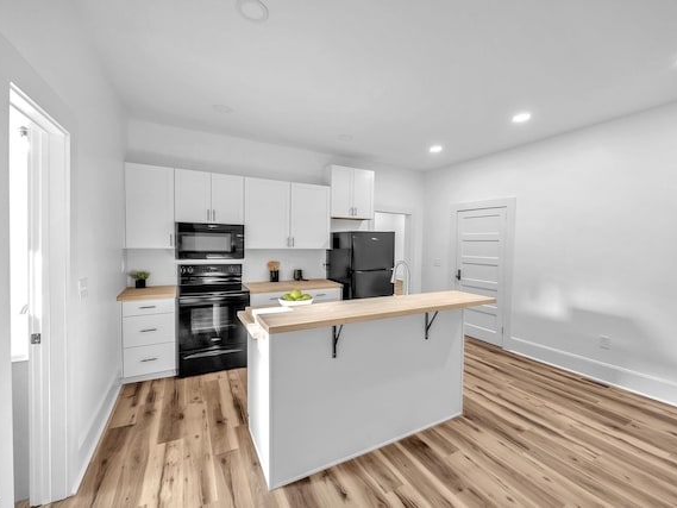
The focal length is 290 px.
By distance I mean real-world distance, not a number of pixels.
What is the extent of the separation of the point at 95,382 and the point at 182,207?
1846 millimetres

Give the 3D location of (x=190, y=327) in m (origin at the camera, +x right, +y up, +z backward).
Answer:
(-1.56, -0.78, -3.11)

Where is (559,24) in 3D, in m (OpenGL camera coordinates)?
(1.33, 1.37, -1.70)

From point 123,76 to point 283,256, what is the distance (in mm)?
2495

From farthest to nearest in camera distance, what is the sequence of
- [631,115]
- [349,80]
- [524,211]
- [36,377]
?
[524,211]
[631,115]
[349,80]
[36,377]

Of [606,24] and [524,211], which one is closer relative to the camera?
[606,24]

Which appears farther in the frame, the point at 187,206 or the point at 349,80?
the point at 187,206

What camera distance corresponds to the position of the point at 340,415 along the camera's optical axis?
189 cm

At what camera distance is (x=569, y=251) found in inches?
132

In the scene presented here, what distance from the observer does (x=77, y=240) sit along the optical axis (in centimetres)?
177

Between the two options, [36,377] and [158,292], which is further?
[158,292]

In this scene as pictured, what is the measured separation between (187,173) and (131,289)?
1.42 metres

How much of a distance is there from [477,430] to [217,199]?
344 cm

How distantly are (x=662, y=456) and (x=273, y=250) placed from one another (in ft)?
13.4

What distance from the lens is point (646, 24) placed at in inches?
66.0

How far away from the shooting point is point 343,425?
6.25 ft

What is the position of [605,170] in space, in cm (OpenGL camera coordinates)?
(287, 89, -304)

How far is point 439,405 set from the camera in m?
2.33

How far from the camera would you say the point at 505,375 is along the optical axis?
126 inches

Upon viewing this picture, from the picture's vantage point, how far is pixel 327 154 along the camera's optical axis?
4.47 meters

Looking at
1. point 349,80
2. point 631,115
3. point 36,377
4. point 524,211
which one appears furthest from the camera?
point 524,211

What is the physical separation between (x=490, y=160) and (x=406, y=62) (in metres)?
2.72

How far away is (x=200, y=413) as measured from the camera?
2457mm
